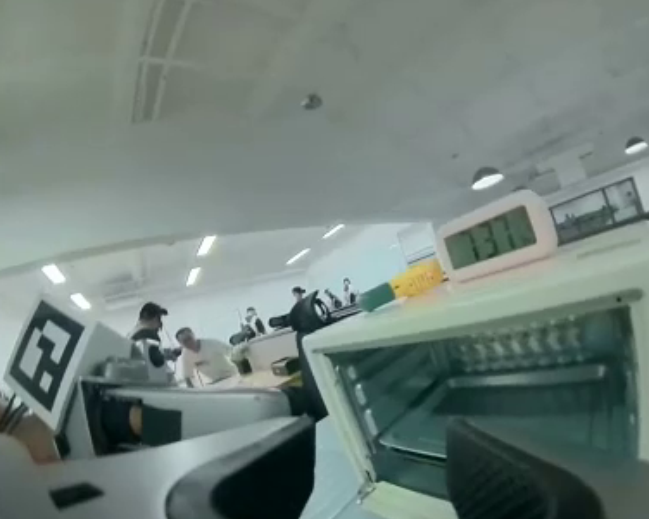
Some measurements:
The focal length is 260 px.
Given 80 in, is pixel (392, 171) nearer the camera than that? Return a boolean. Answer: False
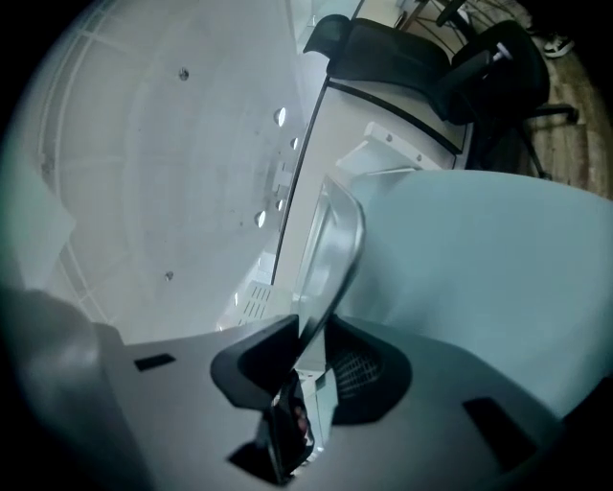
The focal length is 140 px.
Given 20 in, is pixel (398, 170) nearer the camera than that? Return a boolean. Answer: True
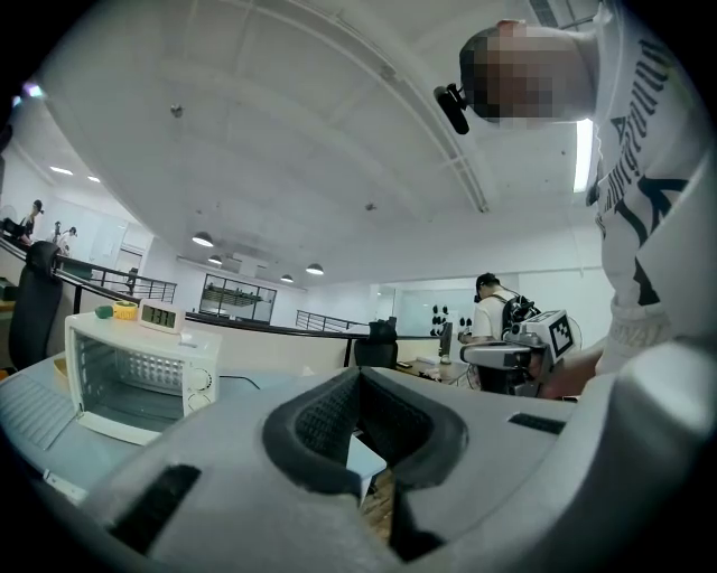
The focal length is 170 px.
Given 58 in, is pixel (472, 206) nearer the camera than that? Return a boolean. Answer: False
